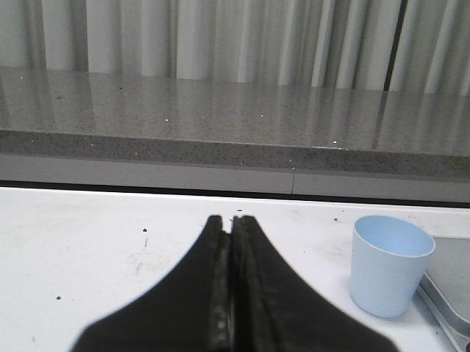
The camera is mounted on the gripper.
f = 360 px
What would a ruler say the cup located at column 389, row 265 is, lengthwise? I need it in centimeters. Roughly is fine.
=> 10 centimeters end to end.
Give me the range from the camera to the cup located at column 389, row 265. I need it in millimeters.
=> I'd say 337 millimeters.
